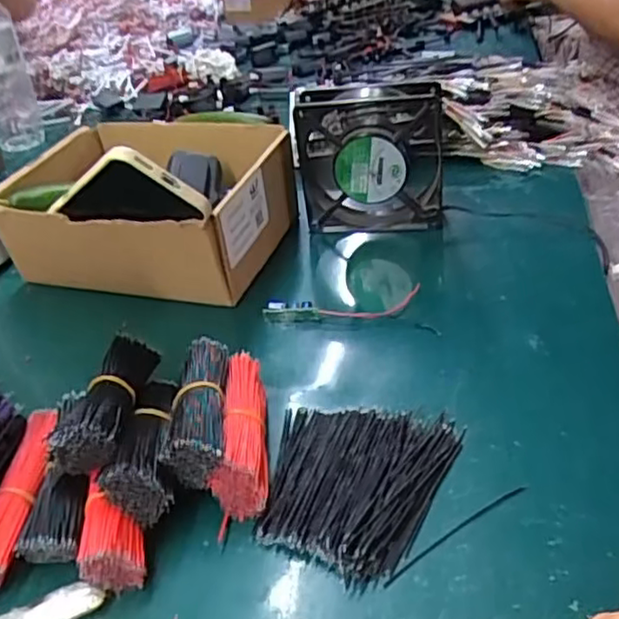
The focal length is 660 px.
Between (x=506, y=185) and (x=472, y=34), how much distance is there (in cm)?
58.4

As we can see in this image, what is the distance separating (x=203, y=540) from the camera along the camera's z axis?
0.348 meters

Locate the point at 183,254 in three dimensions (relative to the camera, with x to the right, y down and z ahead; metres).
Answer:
(-0.095, -0.041, 0.495)

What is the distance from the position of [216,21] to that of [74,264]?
1.081 metres

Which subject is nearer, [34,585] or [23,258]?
[34,585]

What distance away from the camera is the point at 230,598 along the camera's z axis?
0.319 meters

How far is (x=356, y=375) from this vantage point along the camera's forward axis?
44.0 centimetres

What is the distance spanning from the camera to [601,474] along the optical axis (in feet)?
1.147

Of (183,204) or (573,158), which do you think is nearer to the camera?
(183,204)

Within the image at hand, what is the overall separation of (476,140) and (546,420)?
35.8cm

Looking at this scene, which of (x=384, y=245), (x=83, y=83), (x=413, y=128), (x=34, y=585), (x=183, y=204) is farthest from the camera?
(x=83, y=83)

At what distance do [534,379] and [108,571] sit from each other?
10.60 inches

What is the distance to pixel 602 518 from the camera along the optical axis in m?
0.326

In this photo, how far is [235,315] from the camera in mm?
519

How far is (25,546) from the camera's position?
1.091 ft

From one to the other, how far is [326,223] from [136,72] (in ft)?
2.120

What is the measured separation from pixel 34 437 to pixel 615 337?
0.372 metres

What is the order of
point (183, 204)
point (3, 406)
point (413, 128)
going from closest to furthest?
point (3, 406) → point (183, 204) → point (413, 128)

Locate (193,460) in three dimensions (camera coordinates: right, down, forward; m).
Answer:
(-0.061, 0.079, 0.346)

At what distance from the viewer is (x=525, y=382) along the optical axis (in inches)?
16.13

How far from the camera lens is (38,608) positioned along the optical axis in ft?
1.060

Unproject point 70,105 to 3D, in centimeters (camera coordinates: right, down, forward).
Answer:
(-36.7, -31.3, 101.1)

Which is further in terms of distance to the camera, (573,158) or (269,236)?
(573,158)
